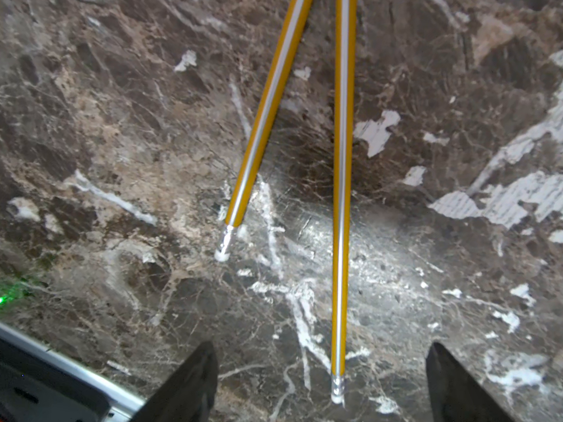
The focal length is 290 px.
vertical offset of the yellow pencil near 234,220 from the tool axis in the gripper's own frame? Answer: up by 0.9 inches
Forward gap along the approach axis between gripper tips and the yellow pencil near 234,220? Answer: approximately 1.8 inches
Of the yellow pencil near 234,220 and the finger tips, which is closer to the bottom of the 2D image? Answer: the finger tips
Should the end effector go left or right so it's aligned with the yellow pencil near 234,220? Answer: left
